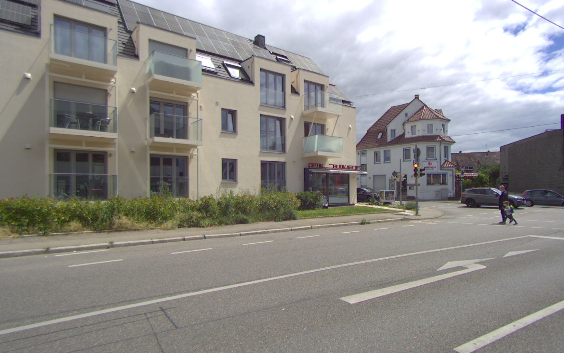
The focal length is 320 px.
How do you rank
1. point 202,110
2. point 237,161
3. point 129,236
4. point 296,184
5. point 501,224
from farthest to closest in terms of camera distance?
point 296,184 → point 237,161 → point 202,110 → point 501,224 → point 129,236

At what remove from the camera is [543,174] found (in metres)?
39.4

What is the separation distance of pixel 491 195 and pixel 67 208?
93.2 feet

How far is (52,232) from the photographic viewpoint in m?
9.54

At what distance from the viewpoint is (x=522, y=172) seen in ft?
141

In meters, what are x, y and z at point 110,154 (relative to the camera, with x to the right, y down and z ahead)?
(-7.91, -0.97, 14.66)

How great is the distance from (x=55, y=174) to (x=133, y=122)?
3.94m

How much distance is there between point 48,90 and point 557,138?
48.4 metres

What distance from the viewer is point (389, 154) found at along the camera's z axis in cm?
4578

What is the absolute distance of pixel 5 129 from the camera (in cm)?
1243

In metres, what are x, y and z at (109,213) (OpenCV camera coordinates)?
(-5.81, 1.21, 10.68)

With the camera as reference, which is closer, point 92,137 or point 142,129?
point 92,137

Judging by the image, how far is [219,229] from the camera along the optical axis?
11.4m

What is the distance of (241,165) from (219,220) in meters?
6.51

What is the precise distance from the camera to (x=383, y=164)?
46663mm

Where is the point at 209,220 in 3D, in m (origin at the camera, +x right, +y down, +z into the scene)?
(-2.88, 1.66, 12.55)

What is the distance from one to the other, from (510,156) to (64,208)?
182 ft

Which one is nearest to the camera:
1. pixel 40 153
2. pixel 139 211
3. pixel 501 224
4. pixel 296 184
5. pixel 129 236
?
pixel 129 236

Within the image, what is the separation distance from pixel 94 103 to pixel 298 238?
996 cm

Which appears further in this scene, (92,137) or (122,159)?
(122,159)

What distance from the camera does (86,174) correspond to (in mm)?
14175

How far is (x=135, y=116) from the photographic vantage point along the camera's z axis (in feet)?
50.5
